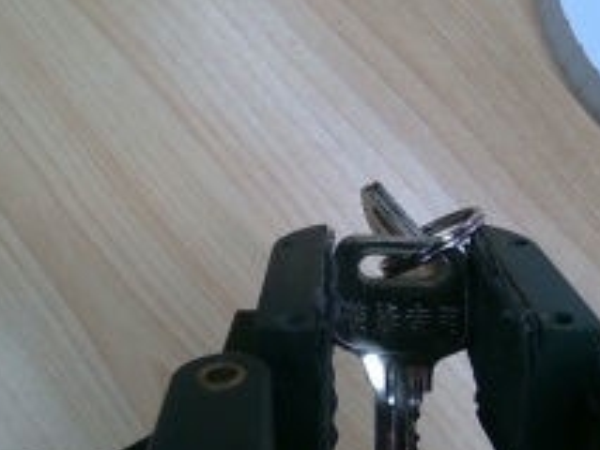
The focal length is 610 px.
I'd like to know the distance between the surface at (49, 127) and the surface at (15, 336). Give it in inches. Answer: approx. 2.8 in
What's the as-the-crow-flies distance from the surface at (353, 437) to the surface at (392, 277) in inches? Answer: approx. 4.7 in
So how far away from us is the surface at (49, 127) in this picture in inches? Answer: approx. 8.7 in
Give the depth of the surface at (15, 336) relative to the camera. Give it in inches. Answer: approx. 8.0 in
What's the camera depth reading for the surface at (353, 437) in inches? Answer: approx. 7.5 in
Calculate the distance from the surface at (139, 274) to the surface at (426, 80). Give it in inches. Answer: approx. 4.7 in
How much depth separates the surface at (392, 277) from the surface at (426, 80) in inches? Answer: approx. 5.1 in
